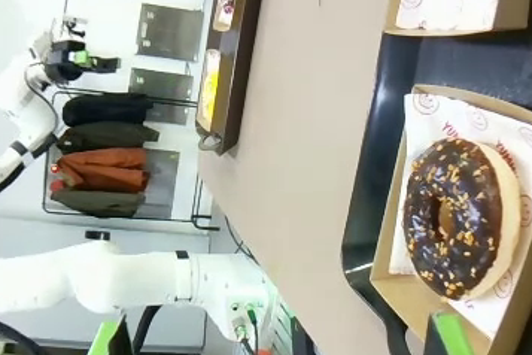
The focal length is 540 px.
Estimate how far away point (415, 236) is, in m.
0.325
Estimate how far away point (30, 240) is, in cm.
416.2
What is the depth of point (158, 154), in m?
4.326
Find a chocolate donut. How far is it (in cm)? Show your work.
Position in the image: (462, 203)
Edges: (461, 139), (461, 297)
Size in pixels = 297 - 139 = 158 px
True size ≈ 9.1 cm
Distance from the camera = focal length * true size / size in pixels = 540 * 9.1 / 158 = 31.1 cm
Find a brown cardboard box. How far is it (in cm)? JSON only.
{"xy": [409, 297], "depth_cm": 34.5}
